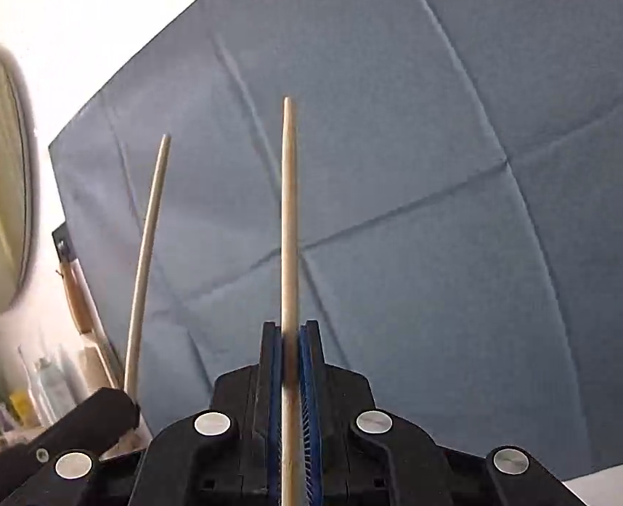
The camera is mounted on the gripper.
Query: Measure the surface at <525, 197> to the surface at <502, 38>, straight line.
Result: distance from the surface at <525, 197> to the surface at <502, 38> is roughly 126 mm
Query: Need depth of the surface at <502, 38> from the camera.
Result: Along the camera's viewing axis, the surface at <502, 38> is 300 mm out.
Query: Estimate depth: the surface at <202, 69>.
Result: The surface at <202, 69> appears at a camera distance of 439 mm.
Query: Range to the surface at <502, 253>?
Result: From the lens, the surface at <502, 253> is about 333 mm away.
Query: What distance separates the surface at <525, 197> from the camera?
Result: The distance between the lens and the surface at <525, 197> is 317 mm.
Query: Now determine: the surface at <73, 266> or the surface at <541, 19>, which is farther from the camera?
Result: Seen from the camera, of the surface at <73, 266> and the surface at <541, 19> the further one is the surface at <73, 266>.
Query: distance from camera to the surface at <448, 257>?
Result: Relative to the camera, the surface at <448, 257> sits at a depth of 355 mm.
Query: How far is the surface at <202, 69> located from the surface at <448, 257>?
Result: The surface at <202, 69> and the surface at <448, 257> sit about 314 mm from each other.
